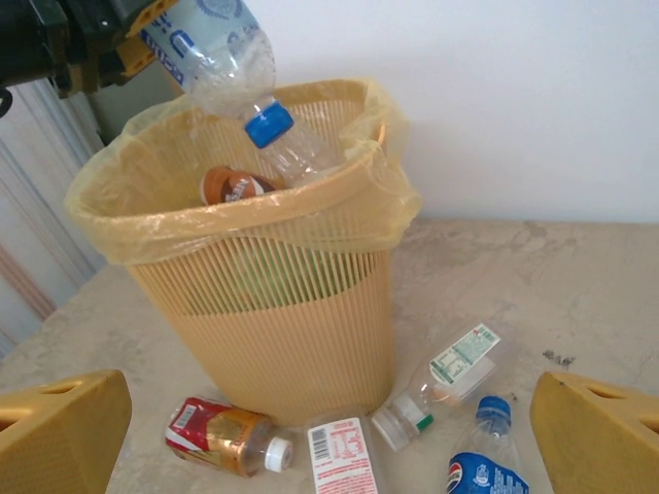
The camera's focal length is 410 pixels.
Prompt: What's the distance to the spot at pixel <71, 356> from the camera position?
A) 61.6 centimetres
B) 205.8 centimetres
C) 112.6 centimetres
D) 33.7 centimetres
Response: A

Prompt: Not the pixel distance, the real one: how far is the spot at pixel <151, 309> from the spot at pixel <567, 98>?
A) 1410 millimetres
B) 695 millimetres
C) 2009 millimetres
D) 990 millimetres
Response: B

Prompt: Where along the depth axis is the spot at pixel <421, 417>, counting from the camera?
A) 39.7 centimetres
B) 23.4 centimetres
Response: A

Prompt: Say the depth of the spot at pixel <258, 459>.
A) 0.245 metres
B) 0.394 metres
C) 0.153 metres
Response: B

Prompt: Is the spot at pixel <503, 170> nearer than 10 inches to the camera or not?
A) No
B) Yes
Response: A

